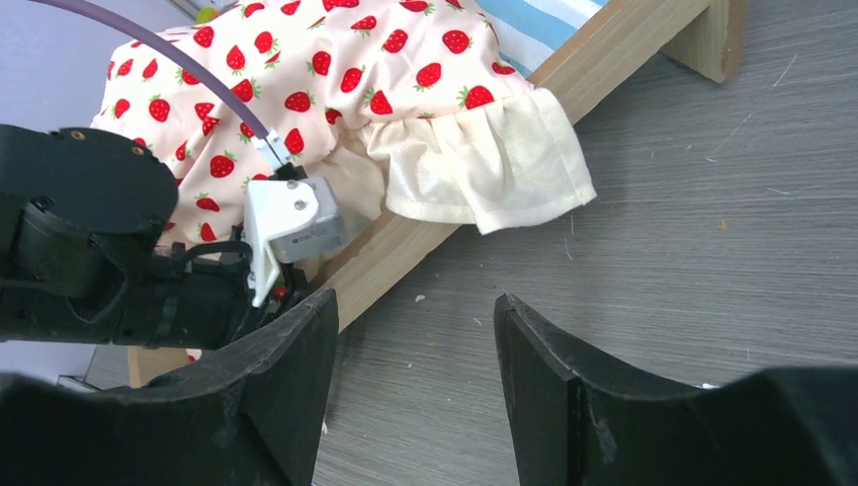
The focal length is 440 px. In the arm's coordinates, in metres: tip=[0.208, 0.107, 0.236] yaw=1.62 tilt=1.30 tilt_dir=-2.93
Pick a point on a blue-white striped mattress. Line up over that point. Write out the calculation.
Blue-white striped mattress: pixel (534, 24)
Going straight down, the gripper lands at: (570, 369)
Offset right in the picture ≈ 0.032 m (as if seen from straight overhead; perspective puts the point's pixel left of the landing spot)
Offset up in the picture ≈ 0.221 m
Picture right, in the arm's axes = (cos(yaw), sin(yaw)) = (cos(1.62), sin(1.62)) = (-0.049, 0.999)
Picture up, in the arm's axes = (-sin(yaw), cos(yaw)) = (-0.999, -0.049)
Move = offset right · picture right + offset up · picture up = 0.032 · (-0.049, 0.999) + 0.221 · (-0.999, -0.049) = (-0.222, 0.021) m
Goal = tip + move = (0.208, 0.107) + (-0.222, 0.021) = (-0.014, 0.128) m
Distance to move = √((-0.222)² + 0.021²) = 0.223 m
Lined up already (within 0.02 m)? 0.223 ≥ 0.02, so no
